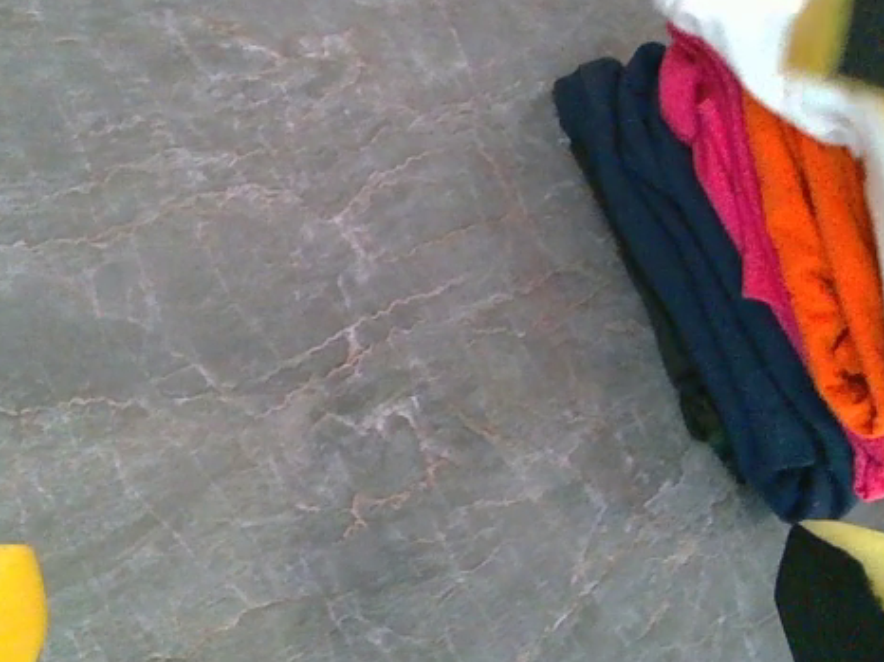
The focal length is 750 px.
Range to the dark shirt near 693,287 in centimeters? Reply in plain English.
Approximately 31.7 cm.
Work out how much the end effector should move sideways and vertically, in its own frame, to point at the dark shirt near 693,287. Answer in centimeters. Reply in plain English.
Move the gripper 12.1 cm right and 6.6 cm down.
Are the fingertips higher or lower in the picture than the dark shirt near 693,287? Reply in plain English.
The fingertips are lower in the picture.
